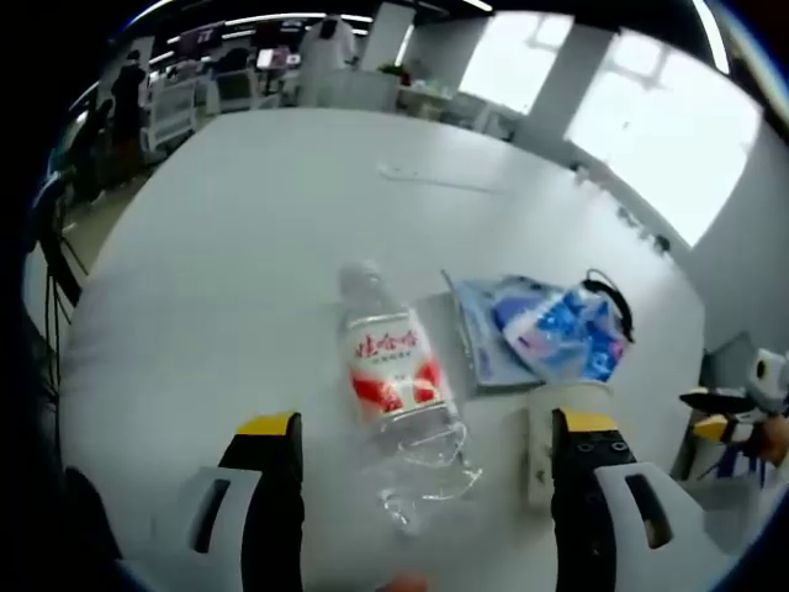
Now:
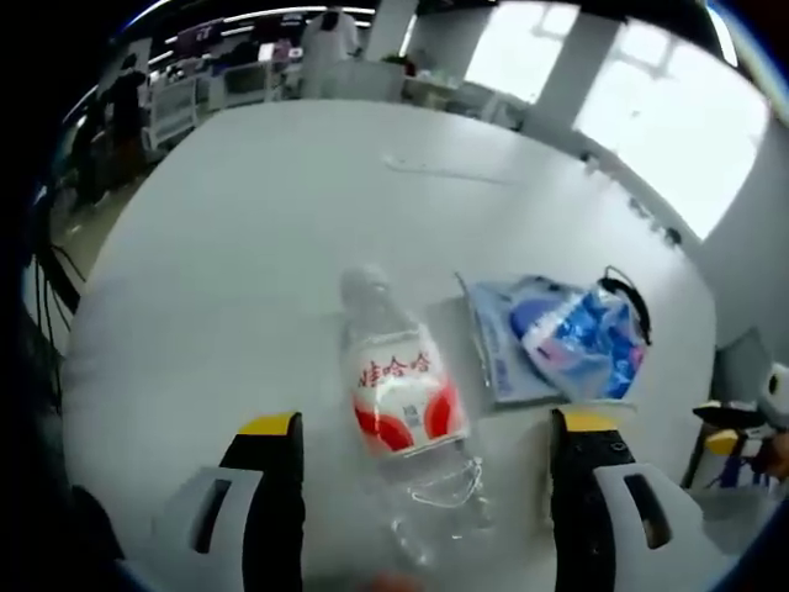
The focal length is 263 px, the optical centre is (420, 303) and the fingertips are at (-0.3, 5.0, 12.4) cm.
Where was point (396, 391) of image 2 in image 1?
[388, 361]
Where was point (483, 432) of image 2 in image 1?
[469, 414]
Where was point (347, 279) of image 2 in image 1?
[344, 272]
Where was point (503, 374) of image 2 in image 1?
[486, 361]
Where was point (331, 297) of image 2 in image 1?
[327, 292]
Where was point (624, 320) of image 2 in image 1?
[603, 315]
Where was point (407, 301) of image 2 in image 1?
[399, 295]
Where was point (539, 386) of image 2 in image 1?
[520, 373]
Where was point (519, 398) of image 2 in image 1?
[500, 383]
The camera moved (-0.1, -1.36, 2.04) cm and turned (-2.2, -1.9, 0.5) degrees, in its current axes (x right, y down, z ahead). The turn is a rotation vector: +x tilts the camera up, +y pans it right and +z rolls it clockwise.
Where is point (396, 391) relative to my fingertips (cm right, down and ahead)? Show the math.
In image 1: (388, 361)
Lens distortion: small
Without the rotation = (388, 361) rotated by (2.2, 1.9, -0.5) degrees = (397, 351)
Shift in y = 351 - 391 = -40 px
Pixels from centre = 351 - 303 = 48 px
Depth = (focal length × move down - pixels from centre × move ahead) / shift = (263 × (-1.36) - 48 × 2.04) / (-40) = (-357.68 - 97.92) / (-40) = -455.6 / (-40) = 11.4 cm
Right of the camera ≈ -1.1 cm
Down from the camera ≈ 4.0 cm
Offset = (right, down, depth) - fingertips = (-1.1, 4.0, 11.4) - (-0.3, 5.0, 12.4) = (-0.8, -1.0, -1.0) cm
Between the fingers? maybe
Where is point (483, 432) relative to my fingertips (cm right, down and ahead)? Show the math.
In image 1: (469, 414)
Lens distortion: too large to triangulate
Depth by eye ≈ 15.7 cm
Right of the camera ≈ 4.2 cm
Down from the camera ≈ 8.7 cm
Offset = (right, down, depth) - fingertips = (4.2, 8.7, 15.7) - (-0.3, 5.0, 12.4) = (4.5, 3.7, 3.3) cm
Between the fingers? no
